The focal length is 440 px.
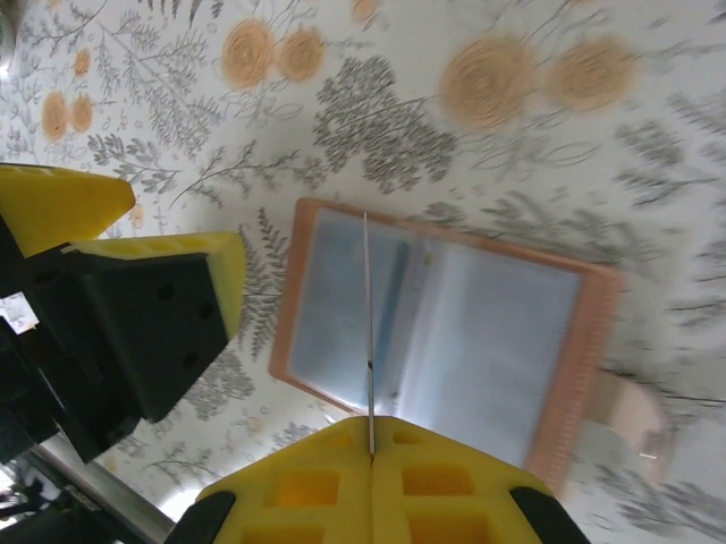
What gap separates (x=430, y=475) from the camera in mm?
72

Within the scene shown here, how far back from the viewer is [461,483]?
7.0 cm

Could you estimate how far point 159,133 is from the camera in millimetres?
303

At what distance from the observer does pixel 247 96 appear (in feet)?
0.864

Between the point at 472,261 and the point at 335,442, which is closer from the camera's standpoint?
the point at 335,442

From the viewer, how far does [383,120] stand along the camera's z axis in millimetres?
221

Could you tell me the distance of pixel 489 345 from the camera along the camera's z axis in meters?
0.200

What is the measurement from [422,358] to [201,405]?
166 mm

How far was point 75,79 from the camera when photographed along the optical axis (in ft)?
1.148

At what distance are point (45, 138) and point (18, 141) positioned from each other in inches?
1.82

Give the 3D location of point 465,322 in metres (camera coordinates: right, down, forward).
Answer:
(0.046, 0.024, 0.205)

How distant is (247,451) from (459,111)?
0.233 m

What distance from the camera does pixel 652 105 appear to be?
0.166m

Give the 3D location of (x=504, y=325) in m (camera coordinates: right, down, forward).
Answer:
(0.061, 0.024, 0.197)

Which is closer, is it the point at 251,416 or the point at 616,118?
the point at 616,118

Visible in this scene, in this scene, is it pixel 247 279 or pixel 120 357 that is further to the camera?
pixel 247 279

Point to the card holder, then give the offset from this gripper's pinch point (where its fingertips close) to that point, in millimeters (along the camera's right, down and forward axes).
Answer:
(499, 341), offset (58, -4, 105)

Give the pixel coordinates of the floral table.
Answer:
(477, 113)

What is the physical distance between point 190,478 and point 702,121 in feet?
1.141
